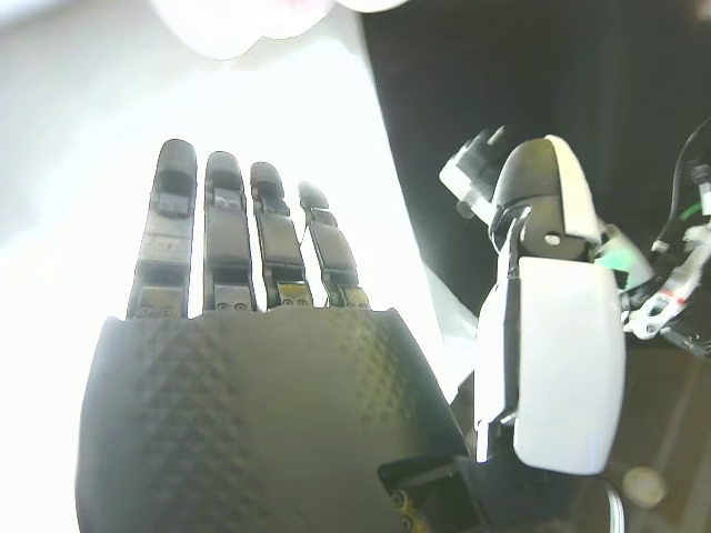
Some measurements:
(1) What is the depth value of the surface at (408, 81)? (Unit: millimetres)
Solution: 399 millimetres
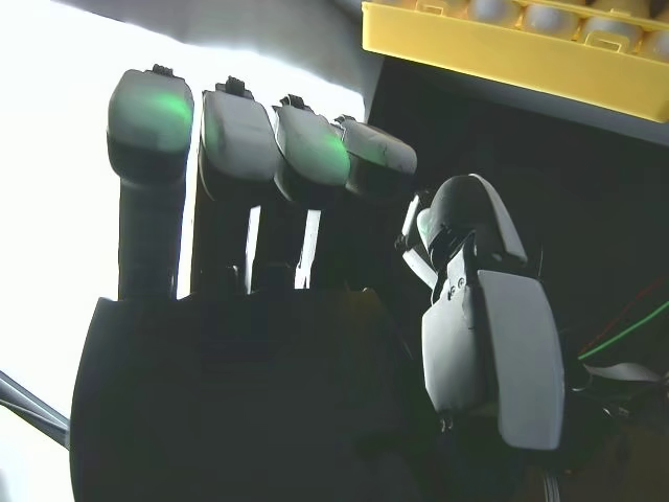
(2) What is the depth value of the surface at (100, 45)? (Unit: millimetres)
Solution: 283 millimetres
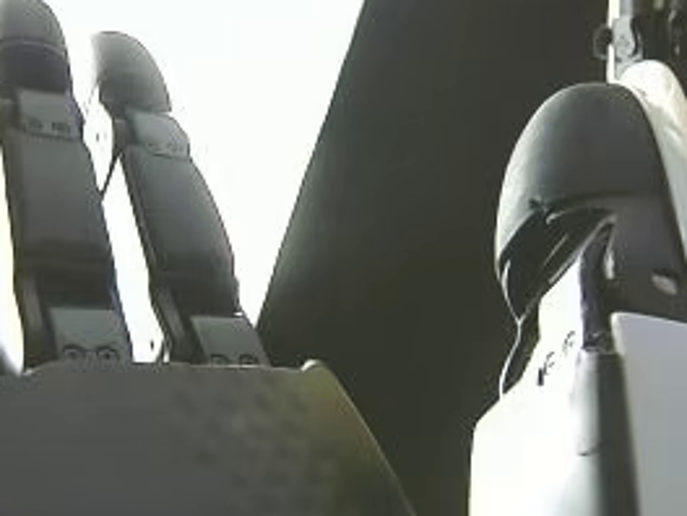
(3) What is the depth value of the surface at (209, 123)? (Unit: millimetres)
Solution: 511 millimetres
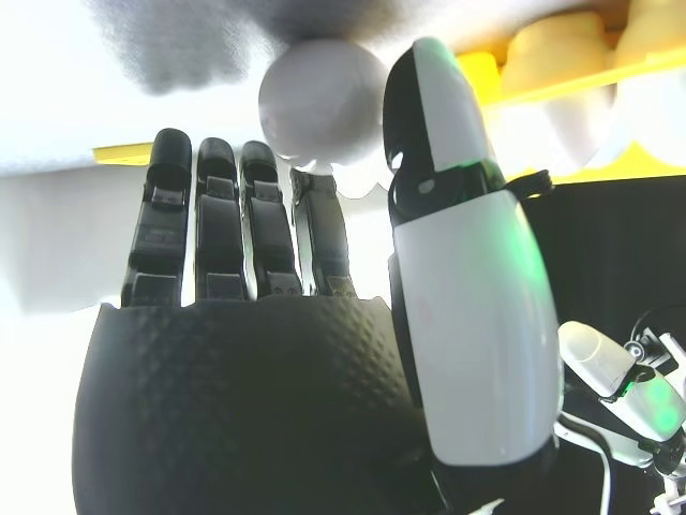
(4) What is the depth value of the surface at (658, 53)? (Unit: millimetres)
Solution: 92 millimetres
